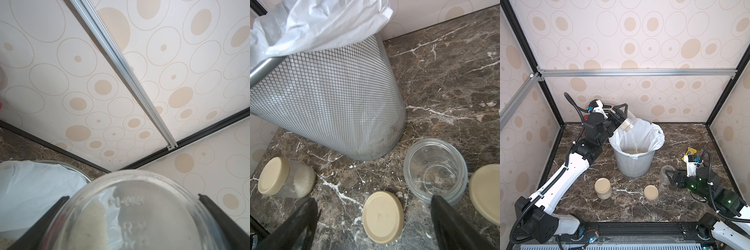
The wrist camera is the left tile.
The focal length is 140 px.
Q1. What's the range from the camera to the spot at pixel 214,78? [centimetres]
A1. 52.5

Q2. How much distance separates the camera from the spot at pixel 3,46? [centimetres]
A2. 35.5

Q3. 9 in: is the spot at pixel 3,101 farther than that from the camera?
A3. Yes

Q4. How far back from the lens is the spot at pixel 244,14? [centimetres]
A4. 37.7

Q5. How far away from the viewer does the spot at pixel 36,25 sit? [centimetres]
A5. 33.6

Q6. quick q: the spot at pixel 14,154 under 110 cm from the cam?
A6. Yes

